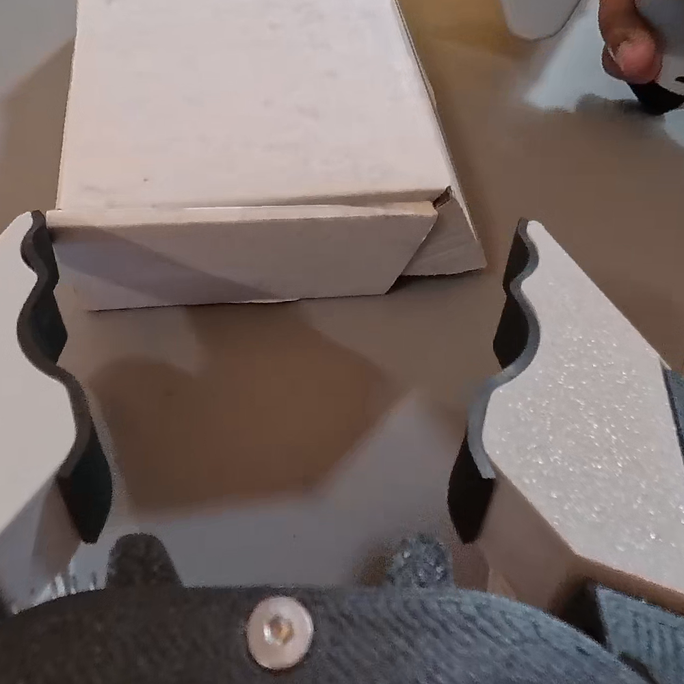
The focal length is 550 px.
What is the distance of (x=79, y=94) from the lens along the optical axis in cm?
13.8

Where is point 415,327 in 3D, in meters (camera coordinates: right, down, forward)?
(0.024, -0.007, 0.200)

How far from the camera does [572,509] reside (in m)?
0.072

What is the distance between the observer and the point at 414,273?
19.8cm

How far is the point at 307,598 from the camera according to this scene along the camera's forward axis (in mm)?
57

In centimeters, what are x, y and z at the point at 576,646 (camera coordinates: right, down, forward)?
(2.0, 2.6, 5.7)

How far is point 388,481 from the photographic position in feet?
0.583

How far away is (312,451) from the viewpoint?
0.176 m

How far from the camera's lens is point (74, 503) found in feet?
0.226

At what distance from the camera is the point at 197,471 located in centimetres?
16.5

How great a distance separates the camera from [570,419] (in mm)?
82
